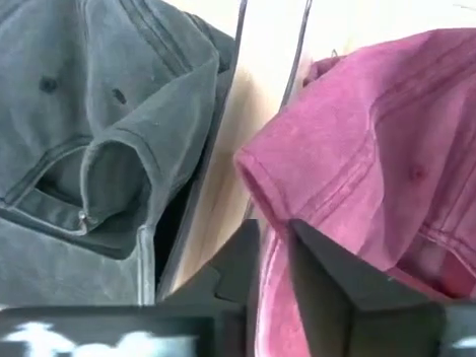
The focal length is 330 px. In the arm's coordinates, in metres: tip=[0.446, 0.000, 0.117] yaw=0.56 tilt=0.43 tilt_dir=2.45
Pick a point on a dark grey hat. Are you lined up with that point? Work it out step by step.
Dark grey hat: pixel (47, 132)
Going straight down, the gripper lands at: (279, 238)
Offset right in the picture ≈ -0.136 m
Offset up in the picture ≈ 0.051 m
Picture right, in the arm's axes = (cos(yaw), sin(yaw)) = (cos(0.56), sin(0.56)) = (0.847, 0.531)
Picture up, in the arm's axes = (-sin(yaw), cos(yaw)) = (-0.531, 0.847)
Move = offset right × picture right + offset up × picture up = -0.136 × (0.847, 0.531) + 0.051 × (-0.531, 0.847) = (-0.142, -0.029) m
Target = tip + move = (0.446, 0.000) + (-0.142, -0.029) = (0.304, -0.029) m
Distance to move = √((-0.142)² + (-0.029)²) = 0.145 m
Lined up (within 0.02 m)? 0.145 ≥ 0.02, so no
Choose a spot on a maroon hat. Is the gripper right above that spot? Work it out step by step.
Maroon hat: pixel (433, 151)
Going straight down, the gripper lands at: (279, 238)
Offset right in the picture ≈ 0.064 m
Offset up in the picture ≈ 0.033 m
Picture right, in the arm's axes = (cos(yaw), sin(yaw)) = (cos(0.56), sin(0.56)) = (0.847, 0.531)
Picture up, in the arm's axes = (-sin(yaw), cos(yaw)) = (-0.531, 0.847)
Move = offset right × picture right + offset up × picture up = 0.064 × (0.847, 0.531) + 0.033 × (-0.531, 0.847) = (0.037, 0.062) m
Target = tip + move = (0.446, 0.000) + (0.037, 0.062) = (0.483, 0.062) m
Distance to move = √(0.037² + 0.062²) = 0.072 m
Lined up (within 0.02 m)? 0.072 ≥ 0.02, so no
